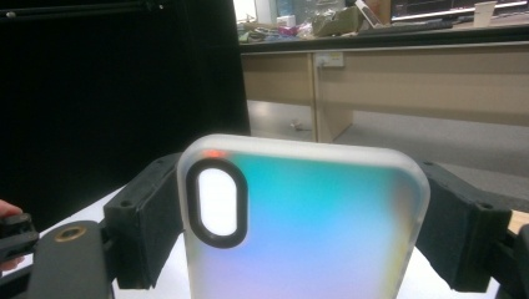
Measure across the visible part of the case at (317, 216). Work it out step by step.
Actual size ≈ 7.0 cm
Edges: (182, 216), (423, 216)
Size in pixels = 423 - 182 = 241 px
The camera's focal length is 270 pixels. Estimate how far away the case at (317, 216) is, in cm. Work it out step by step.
Distance = focal length * actual size / size in pixels = 270 * 7.0 / 241 = 7.8 cm
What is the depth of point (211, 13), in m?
1.328
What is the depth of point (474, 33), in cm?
97.6
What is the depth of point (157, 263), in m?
0.079
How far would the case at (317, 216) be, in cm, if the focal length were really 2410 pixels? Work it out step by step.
Distance = focal length * actual size / size in pixels = 2410 * 7.0 / 241 = 70.0 cm
